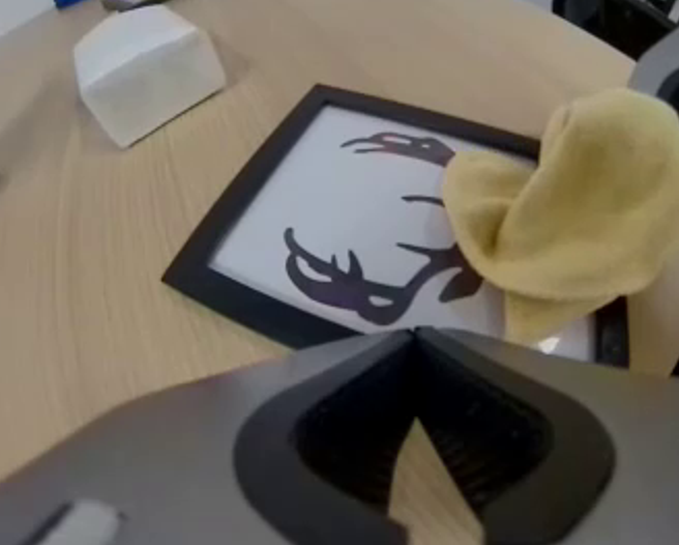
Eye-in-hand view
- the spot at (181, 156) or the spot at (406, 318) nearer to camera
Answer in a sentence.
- Looking at the spot at (181, 156) and the spot at (406, 318), what sits nearer the lens is the spot at (406, 318).
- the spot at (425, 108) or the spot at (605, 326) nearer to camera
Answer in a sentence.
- Looking at the spot at (425, 108) and the spot at (605, 326), what sits nearer the lens is the spot at (605, 326).
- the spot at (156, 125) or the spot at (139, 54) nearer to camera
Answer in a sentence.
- Looking at the spot at (156, 125) and the spot at (139, 54), what sits nearer the lens is the spot at (139, 54).
